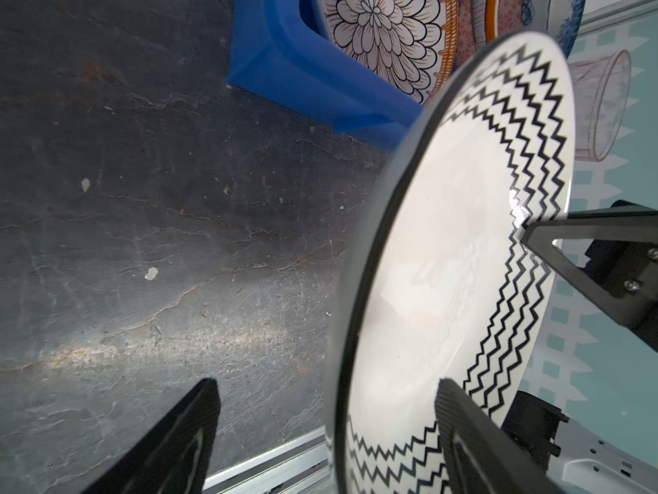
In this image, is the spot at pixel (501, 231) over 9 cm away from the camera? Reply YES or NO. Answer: YES
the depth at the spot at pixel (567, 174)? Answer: 16.5 cm
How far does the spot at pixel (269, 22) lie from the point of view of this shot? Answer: 11.8 cm
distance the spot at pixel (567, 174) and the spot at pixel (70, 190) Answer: 28.6 cm
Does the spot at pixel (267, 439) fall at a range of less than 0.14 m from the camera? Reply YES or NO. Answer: NO
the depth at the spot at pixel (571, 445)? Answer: 39.3 cm
